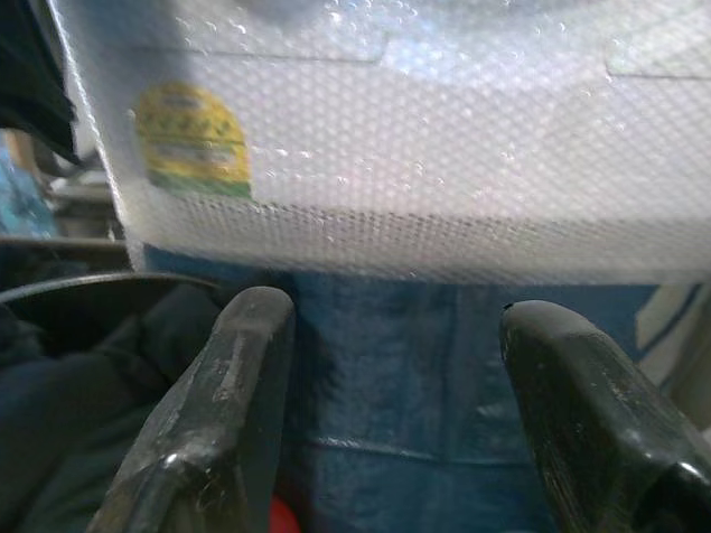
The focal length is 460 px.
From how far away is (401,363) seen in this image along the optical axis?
42.2cm

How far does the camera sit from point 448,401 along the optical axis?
1.440ft

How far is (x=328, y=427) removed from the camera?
1.506 feet

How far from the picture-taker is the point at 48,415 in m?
0.223

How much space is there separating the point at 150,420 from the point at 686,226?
41.1 centimetres

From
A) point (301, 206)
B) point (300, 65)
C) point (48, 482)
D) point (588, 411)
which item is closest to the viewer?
point (588, 411)

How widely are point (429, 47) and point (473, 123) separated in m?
0.055

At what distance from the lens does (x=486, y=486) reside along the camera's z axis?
47.8 centimetres

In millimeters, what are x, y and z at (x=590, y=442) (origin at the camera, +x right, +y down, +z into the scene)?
(33, 25, 64)

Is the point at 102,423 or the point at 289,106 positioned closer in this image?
the point at 102,423

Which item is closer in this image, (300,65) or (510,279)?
(300,65)

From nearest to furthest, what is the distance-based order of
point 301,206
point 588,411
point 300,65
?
point 588,411 → point 300,65 → point 301,206

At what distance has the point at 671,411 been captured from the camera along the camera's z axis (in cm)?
6.0

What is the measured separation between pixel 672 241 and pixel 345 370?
0.299 m

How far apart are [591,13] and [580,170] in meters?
0.097

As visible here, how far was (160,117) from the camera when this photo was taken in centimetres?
30.4

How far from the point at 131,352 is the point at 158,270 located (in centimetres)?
14.9

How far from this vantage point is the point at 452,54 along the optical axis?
0.268m

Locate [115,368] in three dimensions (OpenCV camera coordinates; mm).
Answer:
(-136, 58, 257)

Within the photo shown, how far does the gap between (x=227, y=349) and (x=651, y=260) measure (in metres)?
0.405

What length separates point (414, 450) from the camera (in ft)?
1.516

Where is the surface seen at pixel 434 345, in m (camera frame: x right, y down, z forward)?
(0.072, 0.072, 0.412)

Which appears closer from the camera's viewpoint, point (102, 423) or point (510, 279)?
point (102, 423)
